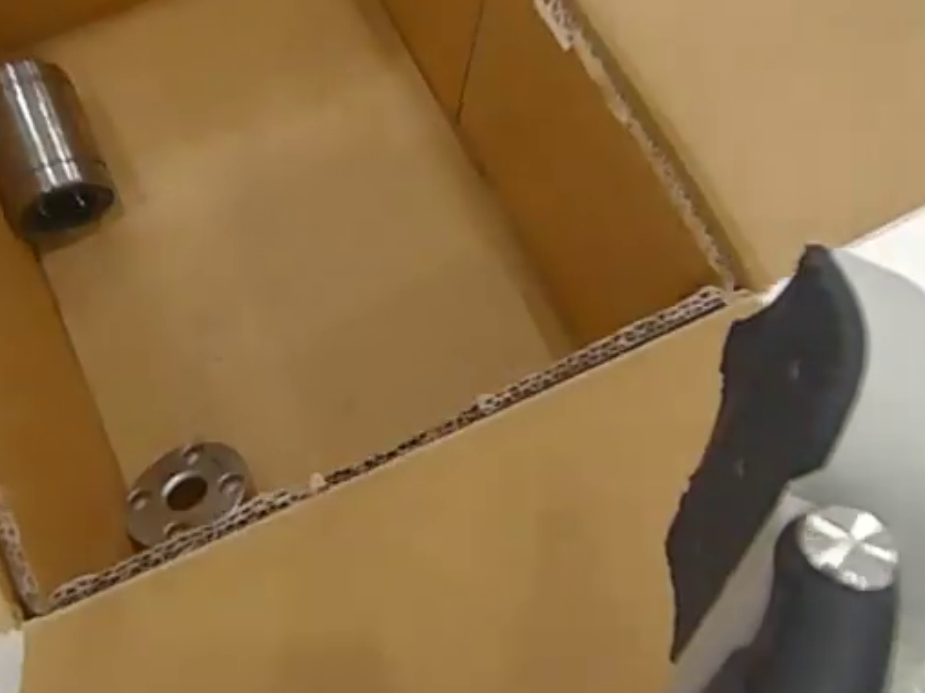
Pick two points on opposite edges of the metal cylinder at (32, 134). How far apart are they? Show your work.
True size ~ 8.8 cm
Endpoints: (2, 63), (75, 236)
Size in the image = sqrt((75 - 2)**2 + (236 - 63)**2) = 188 px
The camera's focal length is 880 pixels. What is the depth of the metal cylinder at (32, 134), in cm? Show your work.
Depth = focal length * true size / size in the image = 880 * 8.8 / 188 = 41.2 cm
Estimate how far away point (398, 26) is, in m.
0.458
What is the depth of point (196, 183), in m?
0.442
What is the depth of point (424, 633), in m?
0.203
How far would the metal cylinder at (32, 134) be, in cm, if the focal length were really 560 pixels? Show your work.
Depth = focal length * true size / size in the image = 560 * 8.8 / 188 = 26.2 cm
